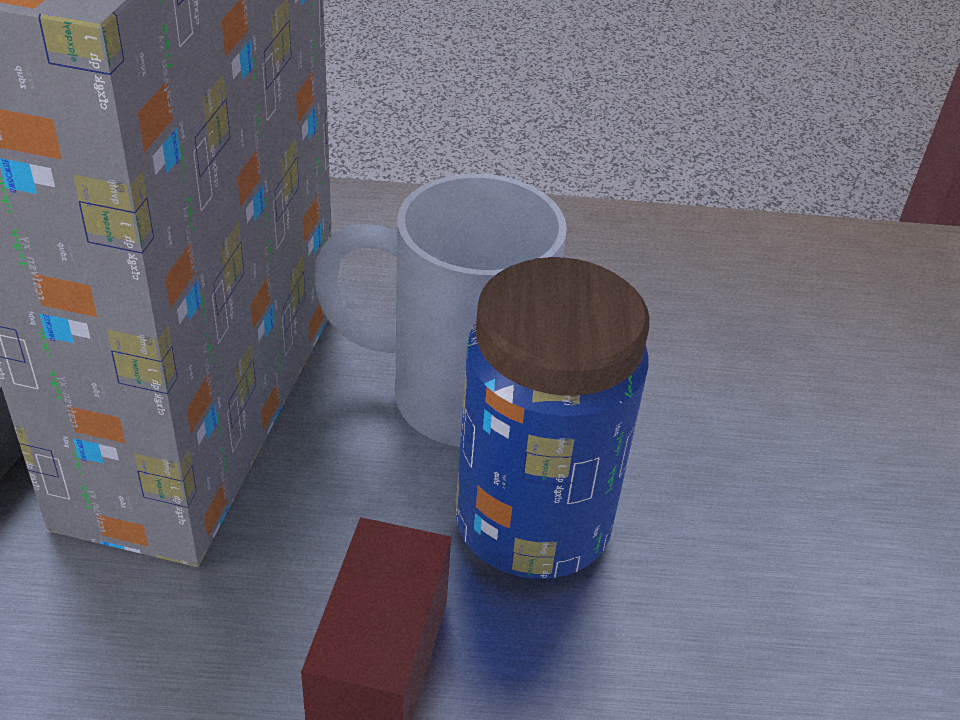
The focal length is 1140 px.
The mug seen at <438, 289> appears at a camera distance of 0.437 m.
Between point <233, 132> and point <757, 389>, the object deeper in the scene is point <757, 389>.
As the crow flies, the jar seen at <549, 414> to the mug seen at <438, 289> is 0.086 m.
